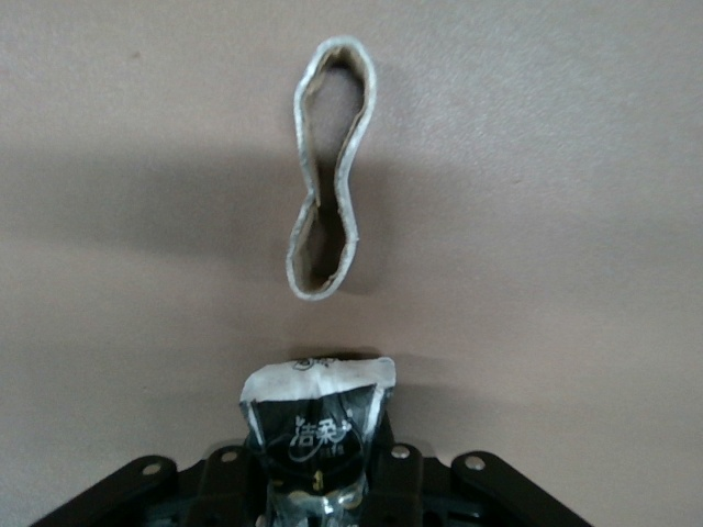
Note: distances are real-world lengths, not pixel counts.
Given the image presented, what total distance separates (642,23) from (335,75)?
0.088 meters

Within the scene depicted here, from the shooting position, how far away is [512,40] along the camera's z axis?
12.1 centimetres

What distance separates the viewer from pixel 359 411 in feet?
0.384

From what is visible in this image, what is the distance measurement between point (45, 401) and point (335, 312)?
0.113m

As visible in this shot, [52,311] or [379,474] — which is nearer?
[379,474]

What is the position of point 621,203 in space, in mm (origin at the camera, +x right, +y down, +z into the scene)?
(84, -19, 132)

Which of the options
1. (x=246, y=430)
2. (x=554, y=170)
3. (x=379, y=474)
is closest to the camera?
(x=379, y=474)

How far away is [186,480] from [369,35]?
0.134 meters

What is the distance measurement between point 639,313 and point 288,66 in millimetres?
139

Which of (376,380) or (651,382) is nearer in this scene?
(376,380)

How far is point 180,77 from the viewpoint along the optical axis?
126 millimetres

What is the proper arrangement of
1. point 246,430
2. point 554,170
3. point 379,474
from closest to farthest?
1. point 379,474
2. point 554,170
3. point 246,430

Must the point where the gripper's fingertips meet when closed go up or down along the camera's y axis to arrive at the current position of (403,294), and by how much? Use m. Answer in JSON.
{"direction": "up", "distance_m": 0.050}

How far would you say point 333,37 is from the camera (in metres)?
0.121

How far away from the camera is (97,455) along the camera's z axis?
0.527 feet

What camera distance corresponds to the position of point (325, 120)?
0.424ft

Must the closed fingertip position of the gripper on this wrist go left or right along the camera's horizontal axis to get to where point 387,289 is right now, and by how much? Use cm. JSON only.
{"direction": "right", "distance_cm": 2.2}

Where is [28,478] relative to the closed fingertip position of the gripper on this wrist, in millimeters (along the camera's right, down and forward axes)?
(-116, 23, 0)

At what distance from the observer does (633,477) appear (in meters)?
0.158

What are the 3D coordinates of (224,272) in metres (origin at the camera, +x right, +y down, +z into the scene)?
(-0.043, 0.003, 0.141)

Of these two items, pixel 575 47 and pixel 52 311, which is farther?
pixel 52 311

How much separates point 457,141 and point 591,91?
41mm

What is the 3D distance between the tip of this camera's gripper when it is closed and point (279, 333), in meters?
0.043

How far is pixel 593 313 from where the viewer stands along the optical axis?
0.142m

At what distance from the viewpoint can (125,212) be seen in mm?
136

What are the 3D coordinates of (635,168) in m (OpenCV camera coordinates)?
(0.087, -0.030, 0.130)
